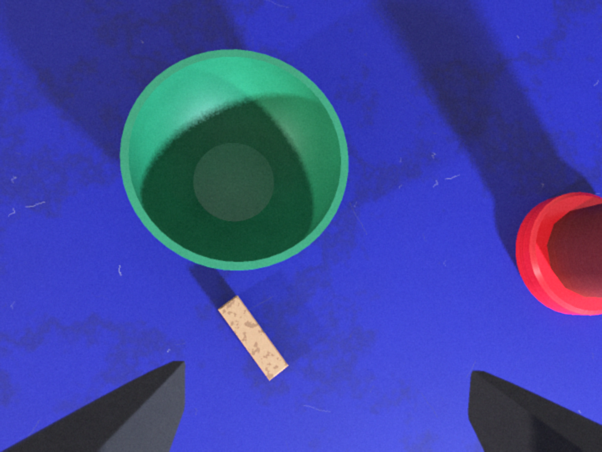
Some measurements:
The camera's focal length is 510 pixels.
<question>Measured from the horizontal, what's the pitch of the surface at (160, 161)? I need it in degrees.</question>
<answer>56 degrees.</answer>
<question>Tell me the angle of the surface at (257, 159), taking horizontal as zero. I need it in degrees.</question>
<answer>0 degrees.</answer>
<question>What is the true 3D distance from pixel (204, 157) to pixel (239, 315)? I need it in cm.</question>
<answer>11.0cm.</answer>
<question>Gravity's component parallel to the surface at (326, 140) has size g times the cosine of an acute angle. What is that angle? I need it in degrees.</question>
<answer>11 degrees.</answer>
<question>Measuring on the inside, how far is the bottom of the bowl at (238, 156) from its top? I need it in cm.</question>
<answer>6.4cm.</answer>
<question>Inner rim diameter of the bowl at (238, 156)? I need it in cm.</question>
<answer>12.0cm.</answer>
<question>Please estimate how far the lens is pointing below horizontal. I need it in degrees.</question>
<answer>77 degrees.</answer>
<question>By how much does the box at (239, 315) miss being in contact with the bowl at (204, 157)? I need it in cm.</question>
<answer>2.5cm.</answer>
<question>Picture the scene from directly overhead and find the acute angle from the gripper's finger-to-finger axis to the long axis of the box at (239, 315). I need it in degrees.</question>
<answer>51 degrees.</answer>
